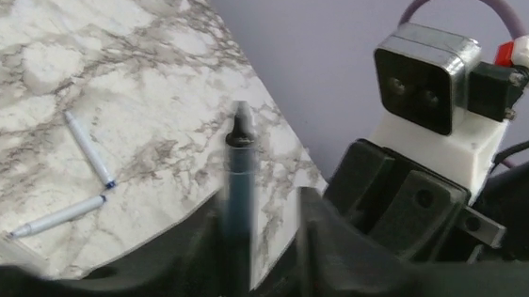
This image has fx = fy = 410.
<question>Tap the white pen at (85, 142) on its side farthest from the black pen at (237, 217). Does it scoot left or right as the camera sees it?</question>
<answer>right</answer>
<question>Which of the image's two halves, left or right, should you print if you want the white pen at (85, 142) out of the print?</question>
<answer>right</answer>
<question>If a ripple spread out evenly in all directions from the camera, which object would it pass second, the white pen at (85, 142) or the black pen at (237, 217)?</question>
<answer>the white pen</answer>
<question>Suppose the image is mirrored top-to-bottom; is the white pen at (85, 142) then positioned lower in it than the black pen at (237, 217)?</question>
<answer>yes</answer>
